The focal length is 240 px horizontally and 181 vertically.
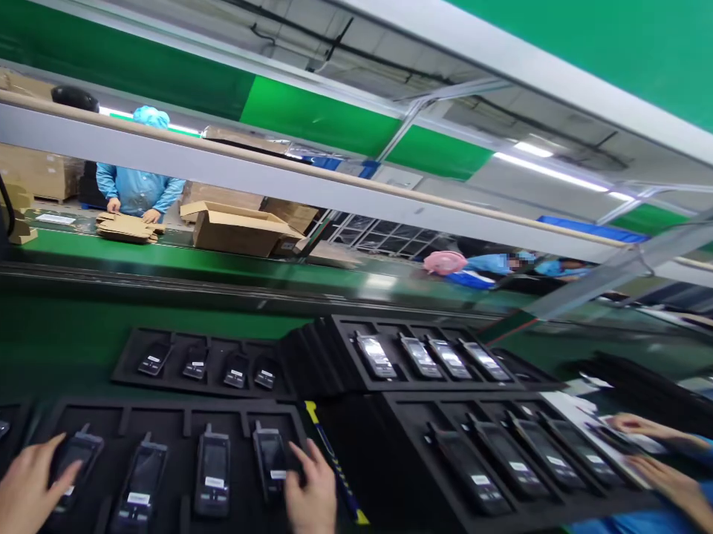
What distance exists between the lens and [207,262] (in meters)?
1.342

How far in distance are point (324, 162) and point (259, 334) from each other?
3.015ft

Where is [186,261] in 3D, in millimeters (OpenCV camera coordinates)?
(-929, -35, 1255)

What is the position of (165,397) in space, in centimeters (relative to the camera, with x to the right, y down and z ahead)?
(-35.3, 38.7, 40.3)

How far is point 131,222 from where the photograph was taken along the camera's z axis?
1.005m

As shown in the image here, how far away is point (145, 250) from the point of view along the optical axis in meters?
1.027

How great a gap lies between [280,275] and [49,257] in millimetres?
1473

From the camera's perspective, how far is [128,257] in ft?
3.273

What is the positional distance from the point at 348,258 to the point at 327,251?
0.175 metres

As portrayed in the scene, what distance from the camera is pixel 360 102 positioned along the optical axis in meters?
1.224

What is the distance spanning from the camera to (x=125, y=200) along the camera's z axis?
106.8 cm

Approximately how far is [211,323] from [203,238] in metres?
0.755

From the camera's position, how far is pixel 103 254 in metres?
0.882

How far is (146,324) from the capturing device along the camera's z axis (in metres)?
0.563

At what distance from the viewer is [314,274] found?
2.027 m

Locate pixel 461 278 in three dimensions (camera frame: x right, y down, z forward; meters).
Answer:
(0.892, 0.145, 3.382)
